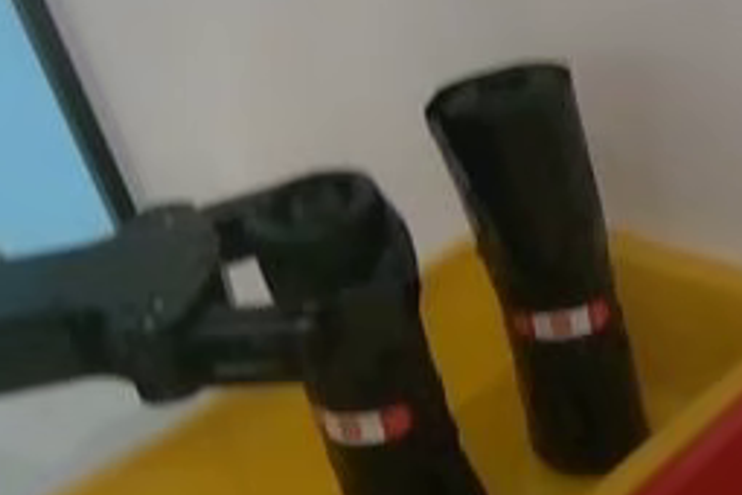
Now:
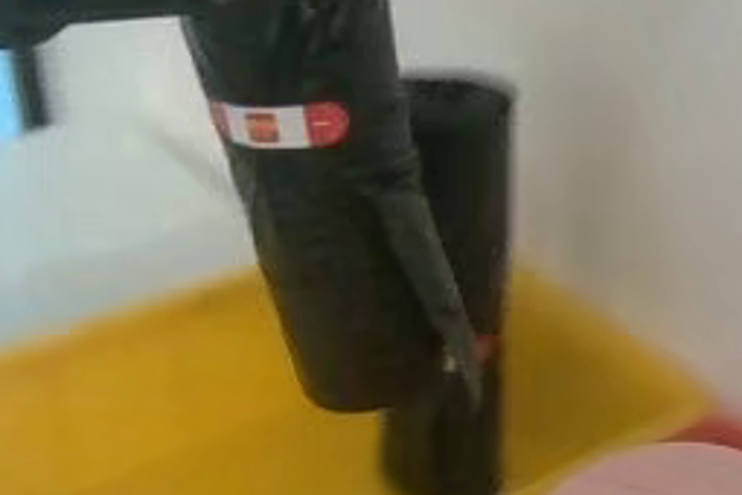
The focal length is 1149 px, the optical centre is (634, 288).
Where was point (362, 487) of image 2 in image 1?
[521, 471]
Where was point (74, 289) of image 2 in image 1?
hidden
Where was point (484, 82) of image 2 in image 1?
[542, 61]
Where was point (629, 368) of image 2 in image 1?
[740, 295]
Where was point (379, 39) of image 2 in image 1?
moved
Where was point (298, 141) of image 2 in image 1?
moved
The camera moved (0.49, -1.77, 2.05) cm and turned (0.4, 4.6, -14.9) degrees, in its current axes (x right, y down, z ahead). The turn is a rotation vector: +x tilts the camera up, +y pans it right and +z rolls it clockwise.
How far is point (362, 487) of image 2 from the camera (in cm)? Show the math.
Match in image 1: (521, 471)
Lens distortion: small
Without the rotation = (521, 471) rotated by (-0.4, -4.6, 14.9) degrees = (383, 434)
Disparity in y = 434 - 487 = -53 px
Pixels from centre = 434 - 288 = 146 px
Depth = (focal length · move down - pixels from centre · move ahead) / disparity = (1149 · (-1.77) - 146 · 2.05) / (-53) = (-2033.73 - 299.3) / (-53) = -2333.03 / (-53) = 44.0 cm
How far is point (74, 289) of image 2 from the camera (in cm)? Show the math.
Match in image 1: hidden, so can't triangulate
Estimated depth ≈ 53.9 cm
